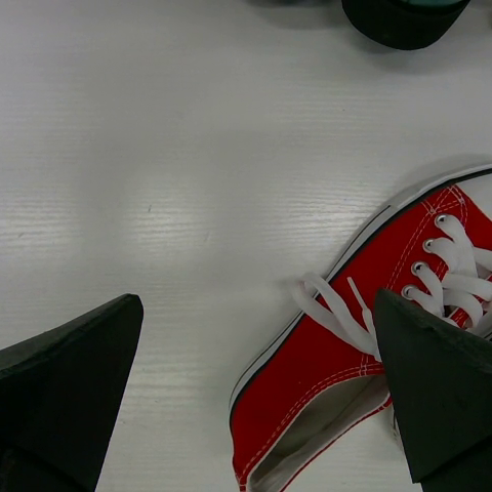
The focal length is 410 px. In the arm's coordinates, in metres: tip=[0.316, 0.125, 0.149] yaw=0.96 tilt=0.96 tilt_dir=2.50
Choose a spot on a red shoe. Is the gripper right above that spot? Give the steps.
Red shoe: pixel (315, 383)
Spot straight below the gripper: (257, 292)
Offset right in the image ≈ 0.030 m
Offset up in the image ≈ -0.048 m
Image right, in the arm's axes = (cos(yaw), sin(yaw)) = (cos(0.96), sin(0.96)) = (0.574, 0.819)
Image up, in the arm's axes = (-sin(yaw), cos(yaw)) = (-0.819, 0.574)
Move = offset right · image right + offset up · image up = 0.030 · (0.574, 0.819) + (-0.048) · (-0.819, 0.574) = (0.057, -0.003) m
Target = tip + move = (0.316, 0.125) + (0.057, -0.003) = (0.373, 0.122) m
Distance to move = √(0.057² + (-0.003)²) = 0.057 m
Lined up (within 0.02 m)? 0.057 ≥ 0.02, so no
